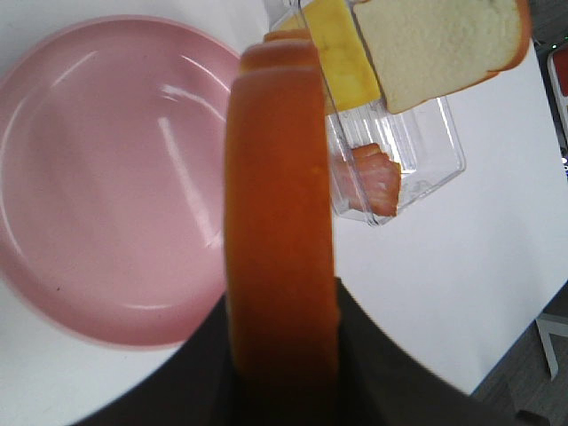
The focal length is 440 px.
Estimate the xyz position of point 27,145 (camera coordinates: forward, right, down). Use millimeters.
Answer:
(260, -150, -28)

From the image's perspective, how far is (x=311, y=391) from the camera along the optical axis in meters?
0.07

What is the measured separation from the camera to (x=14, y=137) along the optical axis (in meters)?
0.26

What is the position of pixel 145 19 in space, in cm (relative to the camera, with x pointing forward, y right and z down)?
(28.3, -8.7, -11.1)

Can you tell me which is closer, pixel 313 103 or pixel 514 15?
pixel 313 103

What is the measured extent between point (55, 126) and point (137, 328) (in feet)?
0.44

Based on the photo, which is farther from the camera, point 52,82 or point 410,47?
point 410,47

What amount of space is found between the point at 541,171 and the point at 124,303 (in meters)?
0.54

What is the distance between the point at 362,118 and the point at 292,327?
35.9 cm

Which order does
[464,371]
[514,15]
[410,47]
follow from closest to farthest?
[514,15]
[410,47]
[464,371]

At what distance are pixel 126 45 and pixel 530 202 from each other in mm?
507

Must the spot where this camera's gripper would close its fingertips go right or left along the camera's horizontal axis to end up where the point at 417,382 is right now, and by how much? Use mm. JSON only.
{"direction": "right", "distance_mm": 22}

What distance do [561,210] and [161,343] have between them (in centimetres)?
56.3

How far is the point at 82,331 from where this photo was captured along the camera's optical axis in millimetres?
253

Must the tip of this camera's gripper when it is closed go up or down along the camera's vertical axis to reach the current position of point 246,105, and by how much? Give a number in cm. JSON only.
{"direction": "up", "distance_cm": 4.7}

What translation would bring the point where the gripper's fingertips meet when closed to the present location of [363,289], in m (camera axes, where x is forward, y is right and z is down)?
(0.281, 0.075, 0.057)

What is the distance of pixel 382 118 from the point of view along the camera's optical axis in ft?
1.39

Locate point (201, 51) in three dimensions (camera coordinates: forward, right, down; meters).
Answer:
(0.309, -0.056, -0.099)

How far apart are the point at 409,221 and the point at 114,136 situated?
0.949ft

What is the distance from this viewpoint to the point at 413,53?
0.38 metres

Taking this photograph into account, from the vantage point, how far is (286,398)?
0.238ft

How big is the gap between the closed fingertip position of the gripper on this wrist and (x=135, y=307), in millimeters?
192

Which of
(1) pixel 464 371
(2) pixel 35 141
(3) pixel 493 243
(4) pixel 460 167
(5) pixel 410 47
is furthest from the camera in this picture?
(3) pixel 493 243

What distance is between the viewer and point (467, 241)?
48.8 centimetres

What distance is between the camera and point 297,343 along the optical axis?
0.07 metres

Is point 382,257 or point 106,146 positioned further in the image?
point 382,257

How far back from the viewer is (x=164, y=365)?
77 millimetres
